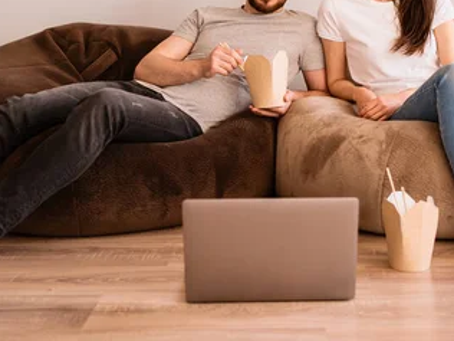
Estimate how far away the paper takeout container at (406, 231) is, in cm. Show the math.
Endpoints: (403, 191), (404, 272)
Actual size ≈ 18.5 cm
Apparent size = √((404 − 403)² + (272 − 191)²) = 81 px
Focal length ≈ 950 px
Distance = focal length × actual size / apparent size = 950 × 18.5 / 81 = 217.0 cm
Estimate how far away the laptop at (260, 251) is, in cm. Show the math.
Endpoints: (183, 251), (357, 249)
Actual size ≈ 35.2 cm
Apparent size = √((357 − 183)² + (251 − 249)²) = 174 px
Distance = focal length × actual size / apparent size = 950 × 35.2 / 174 = 192.2 cm
